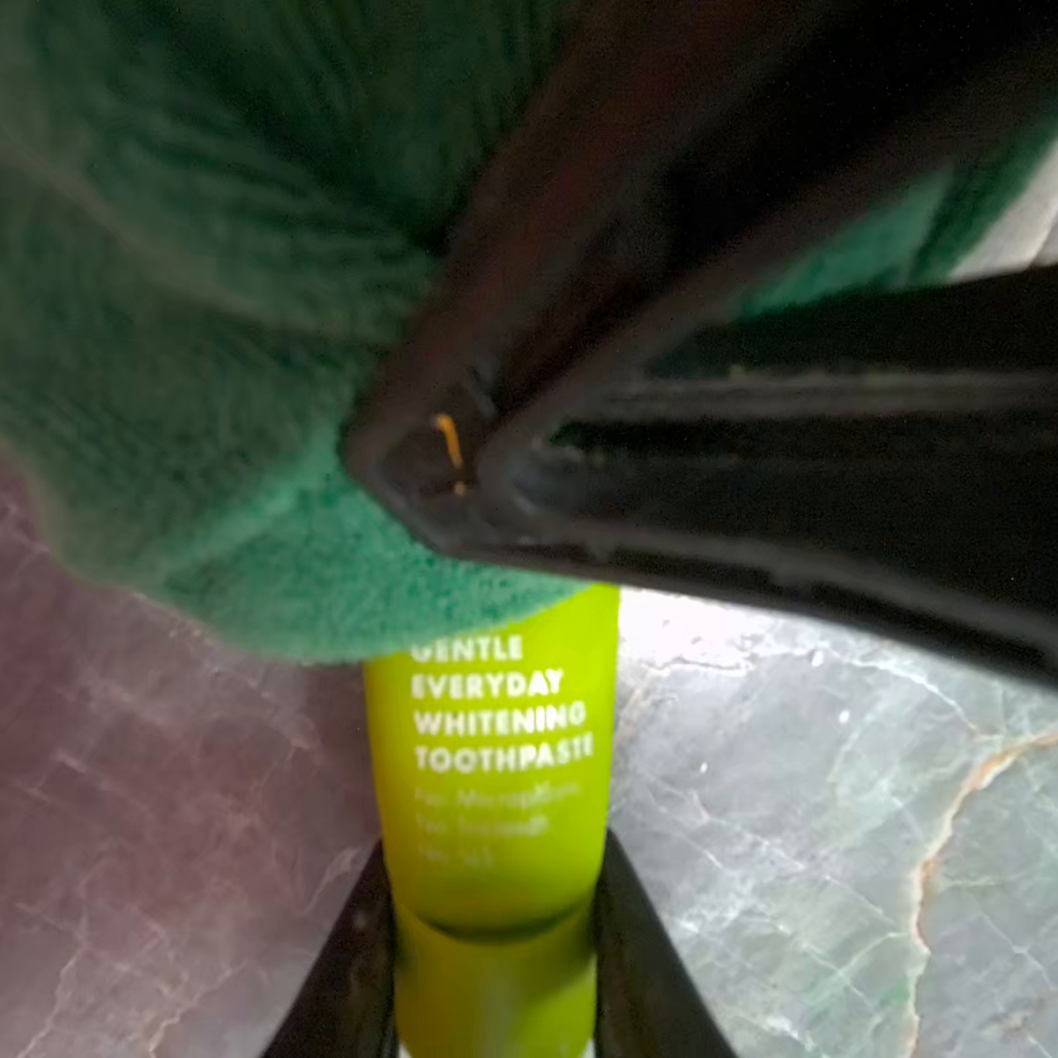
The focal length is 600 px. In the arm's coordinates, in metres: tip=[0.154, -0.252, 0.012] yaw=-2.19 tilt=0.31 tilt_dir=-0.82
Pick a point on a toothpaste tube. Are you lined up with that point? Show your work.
Toothpaste tube: pixel (494, 778)
Where the gripper would land: (495, 861)
Gap right in the picture: about -0.001 m
Gap up in the picture: about 0.026 m
Picture right, in the arm's axes = (cos(yaw), sin(yaw)) = (cos(-2.19), sin(-2.19)) = (-0.580, -0.814)
Picture up, in the arm's axes = (-sin(yaw), cos(yaw)) = (0.814, -0.580)
Move = gap right * picture right + gap up * picture up = -0.001 * (-0.580, -0.814) + 0.026 * (0.814, -0.580) = (0.022, -0.014) m
New position = tip + move = (0.154, -0.252) + (0.022, -0.014) = (0.176, -0.266) m
Length of the move = sqrt(0.022^2 + (-0.014)^2) = 0.026 m
Lined up (within 0.02 m)? 0.026 >= 0.02, so no
